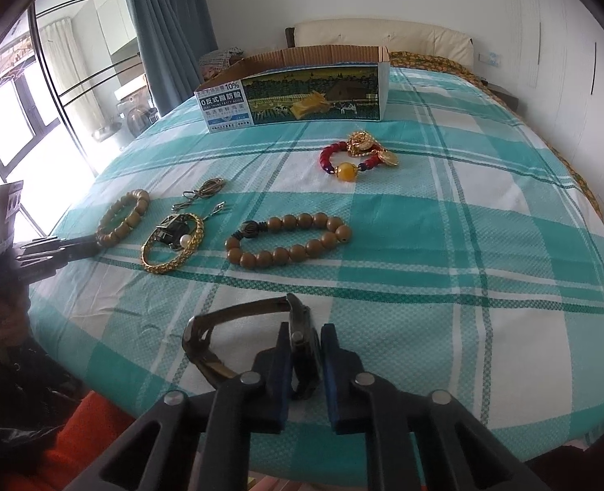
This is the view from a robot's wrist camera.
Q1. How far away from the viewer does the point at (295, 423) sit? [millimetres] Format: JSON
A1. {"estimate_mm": 101}

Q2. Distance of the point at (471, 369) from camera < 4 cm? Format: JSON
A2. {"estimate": false}

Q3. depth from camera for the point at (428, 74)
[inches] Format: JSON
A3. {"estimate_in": 20.6}

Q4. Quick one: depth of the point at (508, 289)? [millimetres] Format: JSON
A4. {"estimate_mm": 123}

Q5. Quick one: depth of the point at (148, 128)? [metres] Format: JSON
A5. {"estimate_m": 0.537}

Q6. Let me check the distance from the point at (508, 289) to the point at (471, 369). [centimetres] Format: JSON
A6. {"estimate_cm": 6.5}

